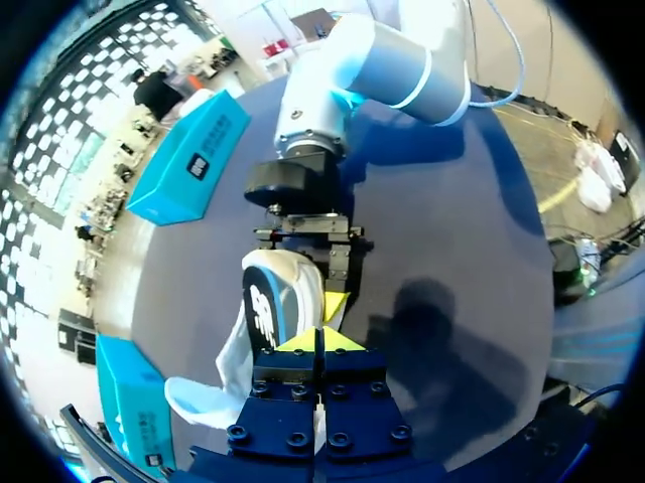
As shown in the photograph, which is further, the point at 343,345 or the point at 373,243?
the point at 373,243

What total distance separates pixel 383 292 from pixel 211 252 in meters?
0.33

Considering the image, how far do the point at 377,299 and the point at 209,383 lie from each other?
1.057 feet

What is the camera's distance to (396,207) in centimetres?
27.3

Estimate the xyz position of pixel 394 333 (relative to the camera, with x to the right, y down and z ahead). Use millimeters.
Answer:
(83, 99, 217)

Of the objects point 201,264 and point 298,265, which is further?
point 201,264

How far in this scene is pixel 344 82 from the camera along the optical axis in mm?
177

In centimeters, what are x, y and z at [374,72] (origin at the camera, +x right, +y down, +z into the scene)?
(5.1, -16.6, 14.9)

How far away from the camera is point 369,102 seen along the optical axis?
38.1 centimetres

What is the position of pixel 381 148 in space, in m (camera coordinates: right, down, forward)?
(0.101, -0.164, 0.321)

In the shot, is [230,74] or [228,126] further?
[230,74]

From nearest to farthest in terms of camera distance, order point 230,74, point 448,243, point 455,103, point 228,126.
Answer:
point 455,103
point 448,243
point 228,126
point 230,74

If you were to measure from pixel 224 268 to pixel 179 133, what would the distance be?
61.5cm

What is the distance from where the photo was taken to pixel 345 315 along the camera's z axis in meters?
0.25

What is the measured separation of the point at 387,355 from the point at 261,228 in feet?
0.70

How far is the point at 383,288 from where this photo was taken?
0.24 meters

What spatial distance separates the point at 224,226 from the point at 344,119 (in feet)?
1.00

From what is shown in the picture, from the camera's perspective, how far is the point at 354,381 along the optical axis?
0.237 ft

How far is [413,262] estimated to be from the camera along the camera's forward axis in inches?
9.41

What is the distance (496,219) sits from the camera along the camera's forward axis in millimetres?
209

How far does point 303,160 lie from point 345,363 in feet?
0.65

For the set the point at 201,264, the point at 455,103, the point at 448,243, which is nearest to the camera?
the point at 455,103

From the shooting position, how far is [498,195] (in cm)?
21.6
